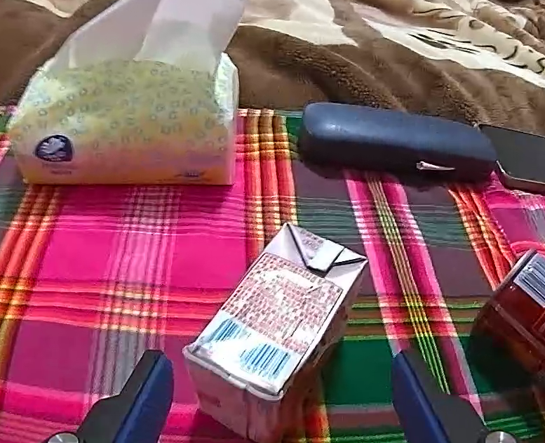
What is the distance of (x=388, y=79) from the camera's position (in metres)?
0.46

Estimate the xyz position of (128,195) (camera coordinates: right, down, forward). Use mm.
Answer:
(-85, -16, 244)

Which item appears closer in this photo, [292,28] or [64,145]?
[64,145]

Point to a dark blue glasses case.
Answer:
(396, 149)

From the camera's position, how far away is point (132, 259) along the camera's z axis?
21.1 centimetres

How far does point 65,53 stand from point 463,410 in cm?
25.8

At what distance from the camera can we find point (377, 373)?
0.18 metres

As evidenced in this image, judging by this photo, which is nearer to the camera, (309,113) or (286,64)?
(309,113)

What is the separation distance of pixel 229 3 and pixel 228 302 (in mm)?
161

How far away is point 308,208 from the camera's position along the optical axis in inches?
9.96

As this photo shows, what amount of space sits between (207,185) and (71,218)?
3.27 inches

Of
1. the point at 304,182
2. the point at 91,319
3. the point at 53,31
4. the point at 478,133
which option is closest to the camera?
the point at 91,319

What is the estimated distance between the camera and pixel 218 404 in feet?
0.46

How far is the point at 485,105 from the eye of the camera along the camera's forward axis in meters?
0.49

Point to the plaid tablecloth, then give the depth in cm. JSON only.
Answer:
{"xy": [45, 314], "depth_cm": 18.0}

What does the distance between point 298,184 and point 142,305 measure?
123 mm

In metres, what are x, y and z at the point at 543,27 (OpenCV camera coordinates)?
(0.798, -0.595, 1.010)

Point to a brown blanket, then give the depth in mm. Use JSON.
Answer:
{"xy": [361, 20], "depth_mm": 697}

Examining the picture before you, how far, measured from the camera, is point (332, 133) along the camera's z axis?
0.902ft

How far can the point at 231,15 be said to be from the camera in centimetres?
22.0

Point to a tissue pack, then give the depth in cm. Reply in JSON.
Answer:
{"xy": [130, 125], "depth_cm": 22.3}
